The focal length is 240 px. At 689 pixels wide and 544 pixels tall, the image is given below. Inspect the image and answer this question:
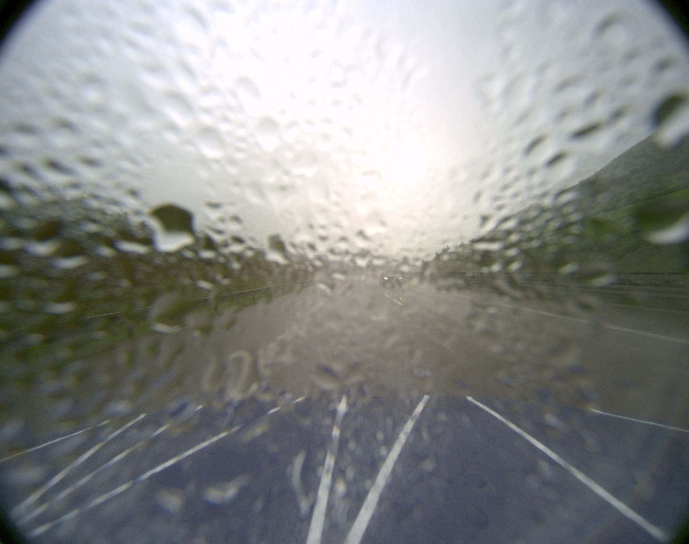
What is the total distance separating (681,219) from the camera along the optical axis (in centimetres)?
2493

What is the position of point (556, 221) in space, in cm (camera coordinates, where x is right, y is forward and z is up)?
(4229, 4860, 1059)

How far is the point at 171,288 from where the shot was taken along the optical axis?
1367 centimetres

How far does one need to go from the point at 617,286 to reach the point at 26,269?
80.6 ft

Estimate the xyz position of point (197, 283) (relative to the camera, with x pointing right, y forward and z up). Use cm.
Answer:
(-1032, 1680, -58)

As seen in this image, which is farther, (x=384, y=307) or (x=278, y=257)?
(x=278, y=257)

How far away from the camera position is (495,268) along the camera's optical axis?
57208 mm

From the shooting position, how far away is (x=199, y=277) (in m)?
17.6

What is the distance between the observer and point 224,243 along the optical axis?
24255 millimetres

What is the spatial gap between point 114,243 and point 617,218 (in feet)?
393

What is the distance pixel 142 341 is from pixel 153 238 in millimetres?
15519

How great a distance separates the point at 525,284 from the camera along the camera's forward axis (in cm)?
1415

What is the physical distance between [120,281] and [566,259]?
54.7 m

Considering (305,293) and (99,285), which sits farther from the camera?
(305,293)

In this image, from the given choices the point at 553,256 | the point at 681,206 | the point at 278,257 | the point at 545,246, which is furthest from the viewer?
the point at 278,257

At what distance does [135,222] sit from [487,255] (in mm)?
72421

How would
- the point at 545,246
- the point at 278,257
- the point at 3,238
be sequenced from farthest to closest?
the point at 278,257 → the point at 545,246 → the point at 3,238

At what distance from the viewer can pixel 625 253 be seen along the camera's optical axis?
29656 mm

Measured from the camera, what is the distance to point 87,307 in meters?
8.97

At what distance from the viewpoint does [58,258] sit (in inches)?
430

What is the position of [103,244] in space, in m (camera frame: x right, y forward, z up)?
(-14.08, 14.05, 1.74)

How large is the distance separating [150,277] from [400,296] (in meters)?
14.9
